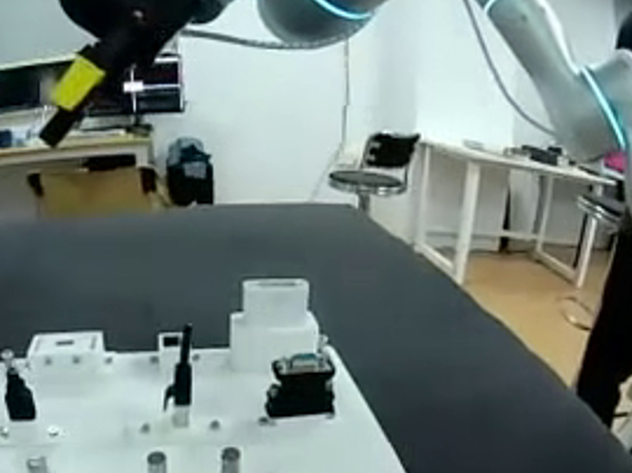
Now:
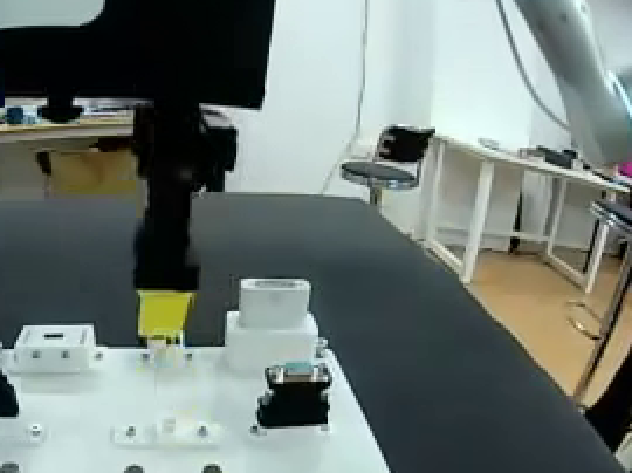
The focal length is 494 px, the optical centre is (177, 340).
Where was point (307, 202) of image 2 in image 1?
[299, 210]
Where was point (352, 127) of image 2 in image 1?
[338, 137]
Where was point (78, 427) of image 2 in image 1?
[94, 426]
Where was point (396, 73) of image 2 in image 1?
[380, 83]
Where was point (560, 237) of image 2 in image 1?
[549, 234]
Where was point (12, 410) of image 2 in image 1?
[30, 414]
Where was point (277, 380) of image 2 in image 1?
[284, 372]
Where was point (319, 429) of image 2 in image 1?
[326, 418]
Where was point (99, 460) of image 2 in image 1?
[116, 456]
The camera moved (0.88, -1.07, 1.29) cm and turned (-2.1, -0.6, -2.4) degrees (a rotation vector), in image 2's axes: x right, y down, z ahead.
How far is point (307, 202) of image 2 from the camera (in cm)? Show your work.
In image 1: (299, 210)
Lens distortion: too large to triangulate
Depth by eye: about 78.0 cm
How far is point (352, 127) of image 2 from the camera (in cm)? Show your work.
In image 1: (338, 137)
Lens distortion: too large to triangulate
Depth by eye: about 260.7 cm
